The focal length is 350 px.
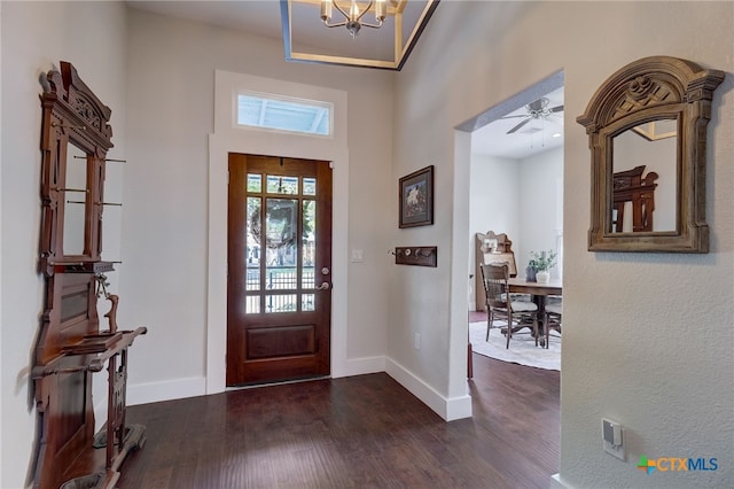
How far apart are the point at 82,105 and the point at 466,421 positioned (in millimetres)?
3030

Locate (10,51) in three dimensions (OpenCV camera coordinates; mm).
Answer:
(-1373, -745, 1342)

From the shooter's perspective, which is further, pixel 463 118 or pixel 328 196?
pixel 328 196

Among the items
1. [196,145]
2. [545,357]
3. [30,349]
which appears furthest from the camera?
[545,357]

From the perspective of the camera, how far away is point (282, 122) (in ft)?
10.6

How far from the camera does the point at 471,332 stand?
5.11 meters

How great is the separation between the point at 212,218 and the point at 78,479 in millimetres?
1834

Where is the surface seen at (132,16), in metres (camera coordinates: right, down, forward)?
(-1.84, -1.79, 2.74)

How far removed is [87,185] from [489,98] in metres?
2.39

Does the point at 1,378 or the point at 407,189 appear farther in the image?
the point at 407,189

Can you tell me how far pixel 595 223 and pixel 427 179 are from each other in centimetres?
150

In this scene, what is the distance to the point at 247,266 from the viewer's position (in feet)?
10.0

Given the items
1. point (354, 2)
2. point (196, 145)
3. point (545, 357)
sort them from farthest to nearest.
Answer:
point (545, 357), point (196, 145), point (354, 2)

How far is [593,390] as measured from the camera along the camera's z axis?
1506 millimetres

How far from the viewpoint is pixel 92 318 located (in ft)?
6.54

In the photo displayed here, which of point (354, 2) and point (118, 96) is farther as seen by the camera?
point (118, 96)

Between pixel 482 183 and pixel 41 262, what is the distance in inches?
259

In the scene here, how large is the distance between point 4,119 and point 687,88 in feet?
7.97

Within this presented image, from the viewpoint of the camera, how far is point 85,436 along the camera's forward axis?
1929mm

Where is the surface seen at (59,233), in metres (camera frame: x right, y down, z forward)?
(-1.45, -0.05, 1.64)

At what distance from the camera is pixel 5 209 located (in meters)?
1.31

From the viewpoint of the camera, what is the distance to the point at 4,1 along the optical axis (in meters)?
1.29

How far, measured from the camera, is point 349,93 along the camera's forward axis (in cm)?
337
